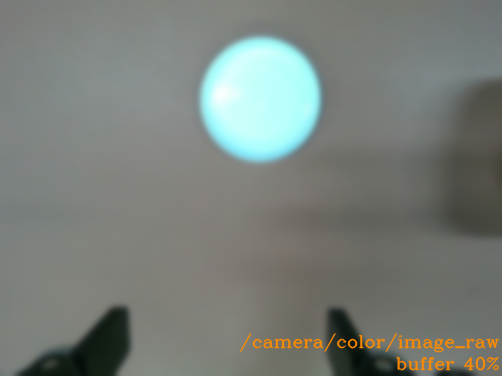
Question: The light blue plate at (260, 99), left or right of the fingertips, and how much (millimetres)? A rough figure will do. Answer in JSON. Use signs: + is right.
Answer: {"right_mm": 28}

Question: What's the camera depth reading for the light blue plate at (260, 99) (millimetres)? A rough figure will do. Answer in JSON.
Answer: {"result_mm": 535}

